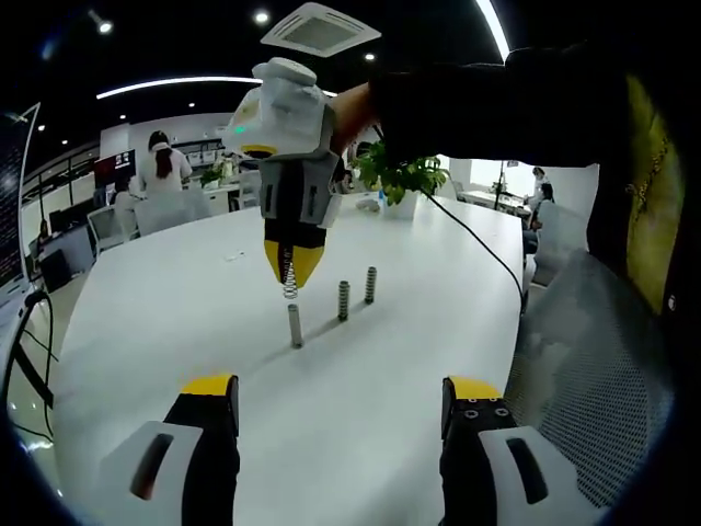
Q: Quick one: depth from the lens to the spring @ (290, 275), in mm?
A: Around 233 mm.
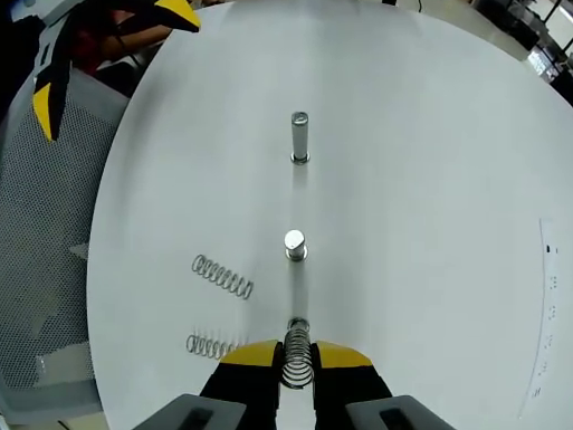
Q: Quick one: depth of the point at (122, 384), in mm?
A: Around 159 mm.
